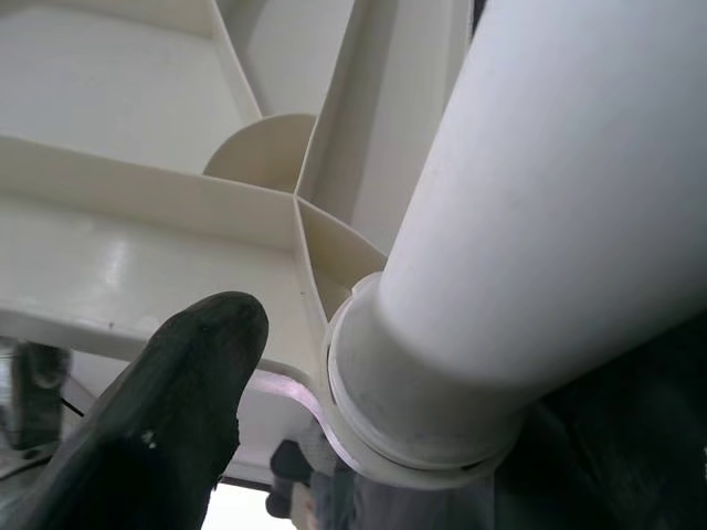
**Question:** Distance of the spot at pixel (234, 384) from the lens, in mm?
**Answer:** 77 millimetres

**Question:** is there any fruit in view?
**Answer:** No, none visible

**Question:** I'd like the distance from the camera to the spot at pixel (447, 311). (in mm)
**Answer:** 60 millimetres

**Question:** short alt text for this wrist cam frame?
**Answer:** Underside of a ribbed off-white plastic piece with a round post

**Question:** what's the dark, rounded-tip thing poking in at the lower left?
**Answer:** A gripper finger, by the look of it

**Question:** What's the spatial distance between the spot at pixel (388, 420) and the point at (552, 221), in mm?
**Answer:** 43 millimetres

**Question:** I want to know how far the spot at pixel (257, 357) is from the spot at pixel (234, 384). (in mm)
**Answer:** 6 millimetres

